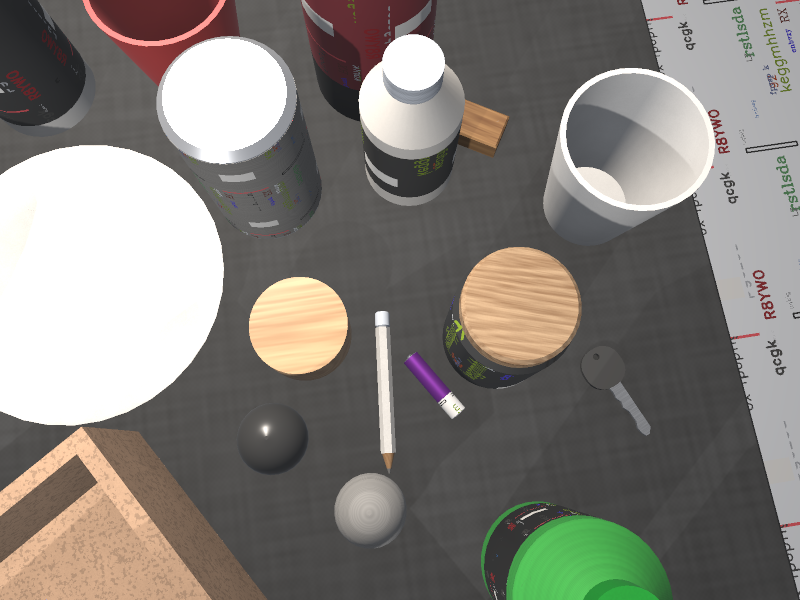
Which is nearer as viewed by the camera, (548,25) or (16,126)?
(16,126)

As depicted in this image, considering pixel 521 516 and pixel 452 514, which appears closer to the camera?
pixel 521 516

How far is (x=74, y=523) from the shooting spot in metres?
0.390

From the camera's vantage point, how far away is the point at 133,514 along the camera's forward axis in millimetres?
322

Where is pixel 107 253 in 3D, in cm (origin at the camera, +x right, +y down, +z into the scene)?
(-18.1, -2.9, 42.4)

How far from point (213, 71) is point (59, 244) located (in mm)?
177

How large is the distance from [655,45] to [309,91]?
3.258ft

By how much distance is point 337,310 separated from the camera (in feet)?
1.264

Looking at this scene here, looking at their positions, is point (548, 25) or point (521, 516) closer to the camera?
point (521, 516)

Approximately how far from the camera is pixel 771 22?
124.7cm

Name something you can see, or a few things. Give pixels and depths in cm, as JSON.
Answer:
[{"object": "pencil", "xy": [385, 388], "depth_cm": 40.3}, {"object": "battery", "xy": [434, 385], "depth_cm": 40.1}]

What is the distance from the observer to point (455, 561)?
0.390 m

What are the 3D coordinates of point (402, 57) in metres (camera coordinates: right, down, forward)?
(0.001, -0.116, 0.327)

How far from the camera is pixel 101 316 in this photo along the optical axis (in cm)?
41.5

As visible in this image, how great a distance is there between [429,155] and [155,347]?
0.645 feet

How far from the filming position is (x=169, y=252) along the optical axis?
0.423m

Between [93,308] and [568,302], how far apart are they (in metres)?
0.282

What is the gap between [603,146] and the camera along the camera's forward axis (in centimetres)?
41.5
